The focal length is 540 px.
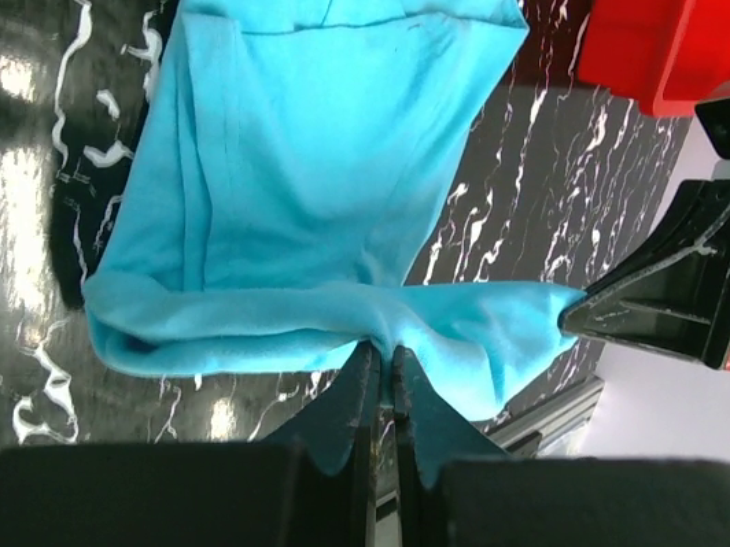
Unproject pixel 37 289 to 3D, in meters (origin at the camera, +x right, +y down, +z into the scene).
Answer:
(-0.137, 0.007, 0.229)

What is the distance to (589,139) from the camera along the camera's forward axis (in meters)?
0.50

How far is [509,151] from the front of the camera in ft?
1.38

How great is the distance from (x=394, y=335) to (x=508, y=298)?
0.14 meters

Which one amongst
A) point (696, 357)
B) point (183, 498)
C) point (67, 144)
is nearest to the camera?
point (183, 498)

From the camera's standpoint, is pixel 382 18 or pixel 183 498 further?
pixel 382 18

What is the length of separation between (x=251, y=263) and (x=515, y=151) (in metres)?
0.25

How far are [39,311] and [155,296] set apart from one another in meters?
0.05

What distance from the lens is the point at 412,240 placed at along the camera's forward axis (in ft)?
1.17

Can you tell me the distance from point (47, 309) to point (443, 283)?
0.918 ft

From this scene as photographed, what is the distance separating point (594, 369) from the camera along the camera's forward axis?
878mm

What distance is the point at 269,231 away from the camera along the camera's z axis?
28.7 cm

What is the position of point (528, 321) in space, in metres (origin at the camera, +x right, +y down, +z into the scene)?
(0.084, 0.025, 0.269)

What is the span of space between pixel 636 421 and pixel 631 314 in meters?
0.67

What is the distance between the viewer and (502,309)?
258mm

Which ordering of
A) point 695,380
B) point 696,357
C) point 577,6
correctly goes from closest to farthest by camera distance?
1. point 696,357
2. point 577,6
3. point 695,380

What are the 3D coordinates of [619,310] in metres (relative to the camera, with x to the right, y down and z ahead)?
(0.140, 0.020, 0.285)

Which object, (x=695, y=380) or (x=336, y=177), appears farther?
(x=695, y=380)

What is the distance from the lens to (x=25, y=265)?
8.76 inches

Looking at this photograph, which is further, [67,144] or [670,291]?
[670,291]

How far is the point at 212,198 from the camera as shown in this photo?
257mm

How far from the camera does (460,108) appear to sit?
34.5cm
